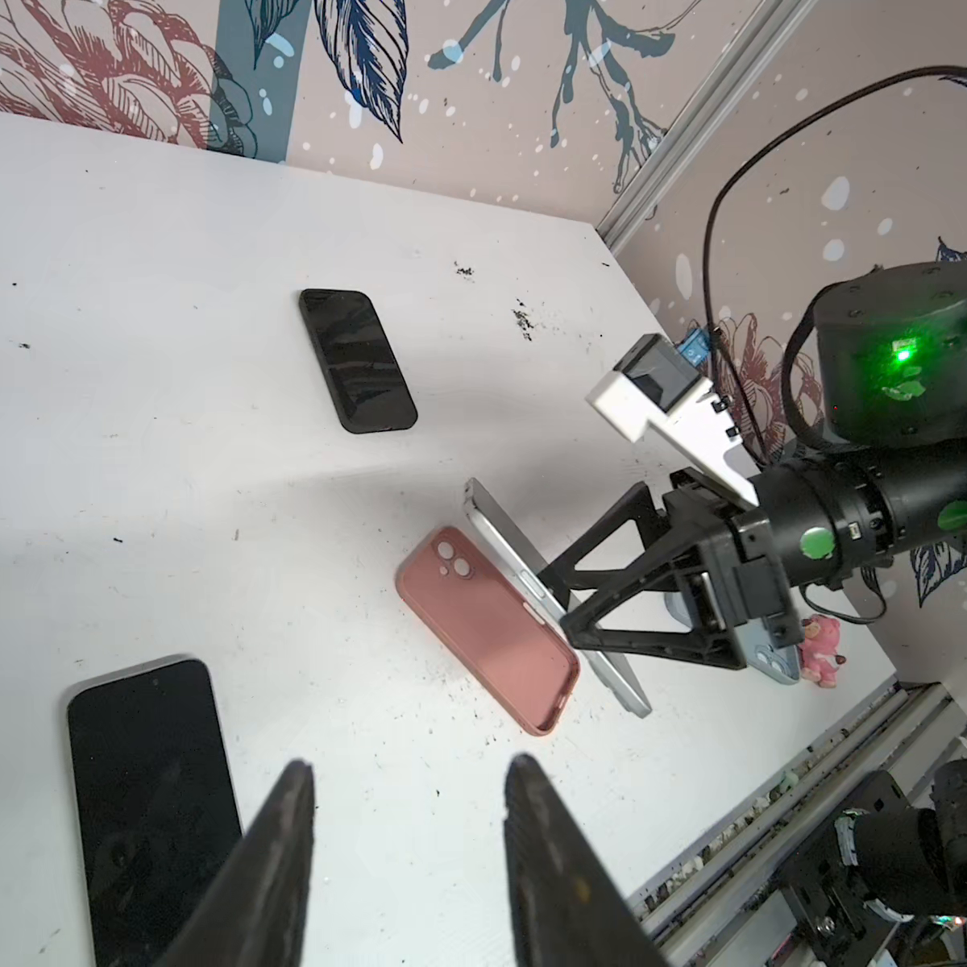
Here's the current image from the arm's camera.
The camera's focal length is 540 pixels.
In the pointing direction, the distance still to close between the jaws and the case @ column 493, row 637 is 25.3 centimetres.
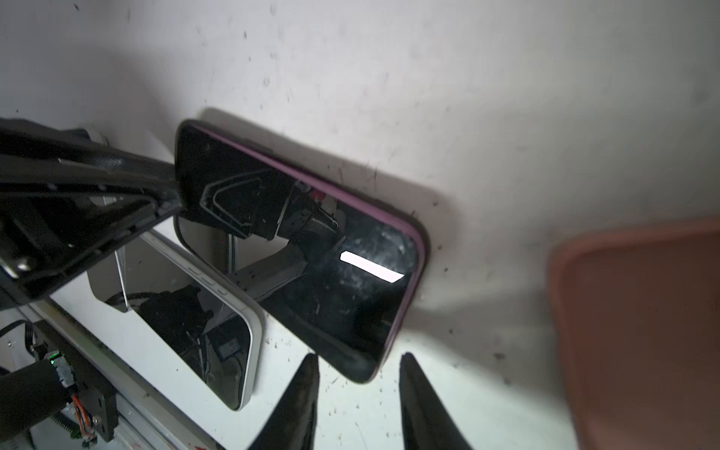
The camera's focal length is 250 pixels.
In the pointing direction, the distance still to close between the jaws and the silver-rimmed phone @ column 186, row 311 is 7.1 centimetres.
